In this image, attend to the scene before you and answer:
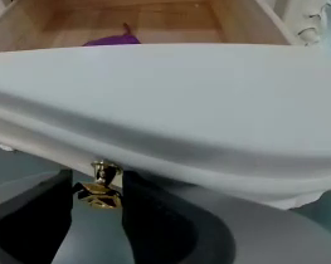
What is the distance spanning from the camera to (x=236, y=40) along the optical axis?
0.223m

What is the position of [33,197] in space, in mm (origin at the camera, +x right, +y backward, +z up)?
(-51, -67, -31)

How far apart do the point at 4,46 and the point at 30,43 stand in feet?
0.183

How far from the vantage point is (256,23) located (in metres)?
0.172

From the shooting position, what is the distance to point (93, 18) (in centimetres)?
25.6

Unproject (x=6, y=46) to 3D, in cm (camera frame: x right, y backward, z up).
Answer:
(-20.3, -17.0, 10.6)

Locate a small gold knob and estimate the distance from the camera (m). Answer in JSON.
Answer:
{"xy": [99, 189], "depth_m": 0.104}

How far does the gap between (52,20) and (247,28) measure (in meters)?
0.304

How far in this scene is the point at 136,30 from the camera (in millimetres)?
250

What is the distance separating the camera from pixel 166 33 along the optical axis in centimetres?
25.0

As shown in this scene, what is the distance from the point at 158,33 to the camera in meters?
0.250

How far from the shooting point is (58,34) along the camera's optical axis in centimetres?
24.1

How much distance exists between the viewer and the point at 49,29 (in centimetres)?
24.3
